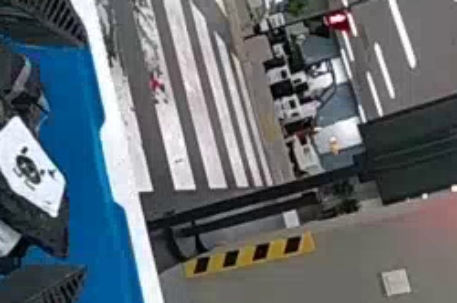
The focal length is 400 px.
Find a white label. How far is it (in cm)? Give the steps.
Location: (33, 176)
Opposite edges: (0, 132), (58, 209)
Apparent span = sqrt((58 - 0)**2 + (209 - 132)**2) = 96 px
Actual span ~ 6.7 cm
Distance from the camera = focal length * actual span / apparent span = 400 * 6.7 / 96 = 27.9 cm
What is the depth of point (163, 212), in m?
2.400
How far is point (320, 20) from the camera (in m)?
6.989
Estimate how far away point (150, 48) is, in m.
2.955
